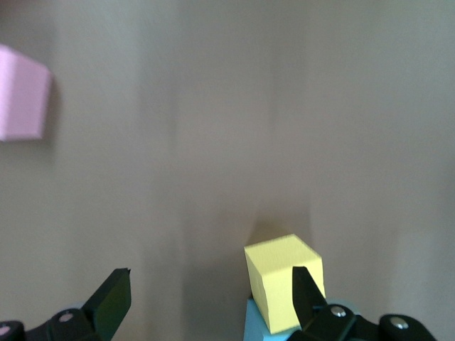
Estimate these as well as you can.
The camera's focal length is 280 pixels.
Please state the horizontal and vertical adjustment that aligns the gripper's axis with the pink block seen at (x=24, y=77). The alignment correction needed for the pink block seen at (x=24, y=77) in the tool frame is 138 mm left and 123 mm up.
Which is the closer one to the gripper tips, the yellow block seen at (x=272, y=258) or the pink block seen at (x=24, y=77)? Of the two candidates, the yellow block seen at (x=272, y=258) and the pink block seen at (x=24, y=77), the one nearest the TCP is the yellow block.
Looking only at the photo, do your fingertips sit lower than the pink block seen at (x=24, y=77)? Yes.
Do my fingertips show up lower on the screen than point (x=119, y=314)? No.
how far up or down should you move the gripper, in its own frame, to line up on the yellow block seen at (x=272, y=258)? In the gripper's own frame, the vertical correction needed to align with the yellow block seen at (x=272, y=258) is 34 mm down.
